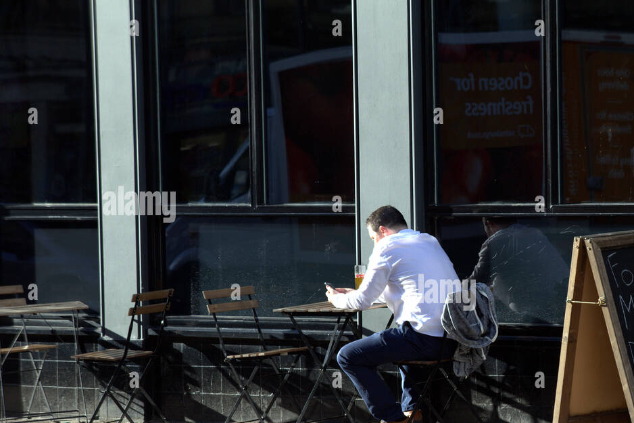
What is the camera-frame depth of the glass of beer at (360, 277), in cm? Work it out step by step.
Edge pixels: (358, 264), (358, 288)
Actual size parallel to the image plane ≈ 18.5 cm
Apparent size = 288 - 264 = 24 px
Focal length ≈ 2470 px
Depth = focal length * actual size / apparent size = 2470 * 18.5 / 24 = 1904.0 cm
